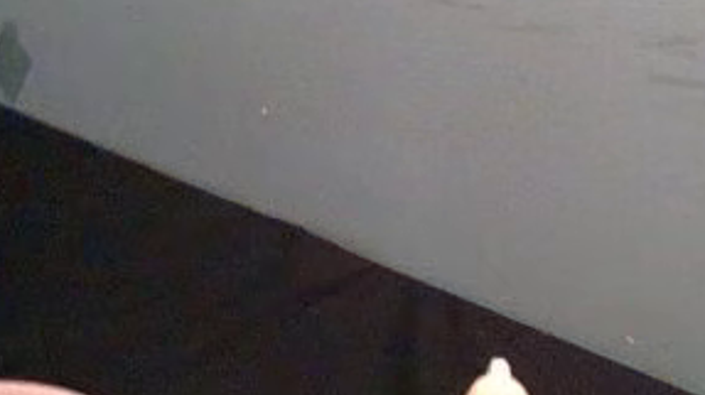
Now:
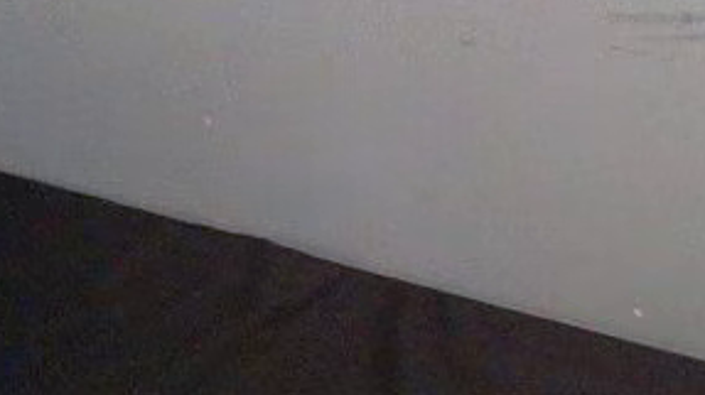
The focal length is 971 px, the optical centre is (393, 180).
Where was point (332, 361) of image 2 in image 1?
[353, 340]
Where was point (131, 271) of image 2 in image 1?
[173, 234]
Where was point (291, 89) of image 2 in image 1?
[348, 93]
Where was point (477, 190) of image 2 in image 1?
[504, 209]
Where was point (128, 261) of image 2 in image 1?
[171, 225]
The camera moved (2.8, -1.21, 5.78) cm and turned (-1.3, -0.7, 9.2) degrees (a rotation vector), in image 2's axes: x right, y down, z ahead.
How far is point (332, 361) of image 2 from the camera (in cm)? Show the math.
Same point in image 1: (353, 340)
Lens distortion: small
Corrected for the turn = (353, 340) rotated by (1.3, 0.7, -9.2) degrees = (389, 321)
Shift in x = 389 - 332 = 57 px
Pixels from centre = 389 - 393 = -4 px
Depth = (focal length · move right - pixels from centre · move ahead) / shift = (971 · 2.8 - (-4) · 5.78) / 57 = (2718.8 - (-23.12)) / 57 = 2741.92 / 57 = 48.1 cm
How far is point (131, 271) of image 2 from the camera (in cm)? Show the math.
Same point in image 1: (173, 234)
Lens distortion: small
Corrected for the turn = (173, 234) rotated by (1.3, 0.7, -9.2) degrees = (195, 245)
Shift in x = 195 - 131 = 64 px
Pixels from centre = 195 - 393 = -198 px
Depth = (focal length · move right - pixels from centre · move ahead) / shift = (971 · 2.8 - (-198) · 5.78) / 64 = (2718.8 - (-1144.44)) / 64 = 3863.24 / 64 = 60.4 cm
